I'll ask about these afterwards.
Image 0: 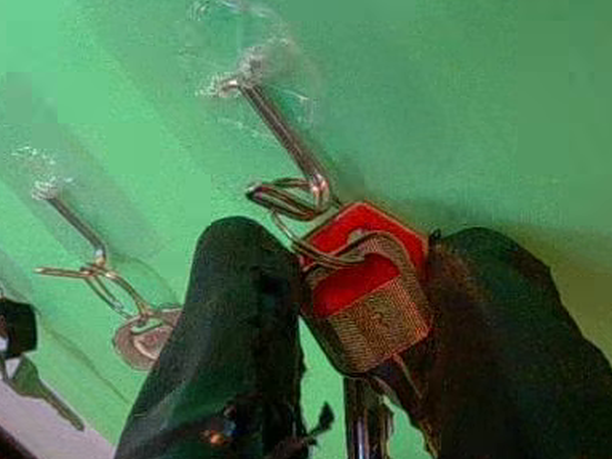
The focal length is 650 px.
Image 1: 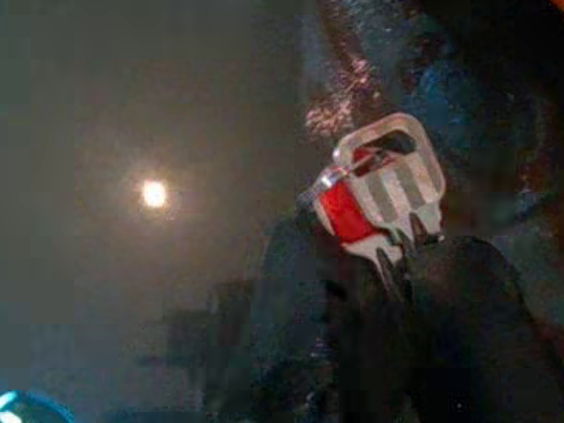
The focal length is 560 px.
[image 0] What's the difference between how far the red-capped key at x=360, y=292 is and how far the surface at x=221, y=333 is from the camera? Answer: 2.8 centimetres
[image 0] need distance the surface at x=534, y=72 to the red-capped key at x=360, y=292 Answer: 4.2 centimetres
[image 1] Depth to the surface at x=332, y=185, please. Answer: 8.9 centimetres
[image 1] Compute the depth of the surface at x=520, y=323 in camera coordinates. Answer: 6.8 centimetres
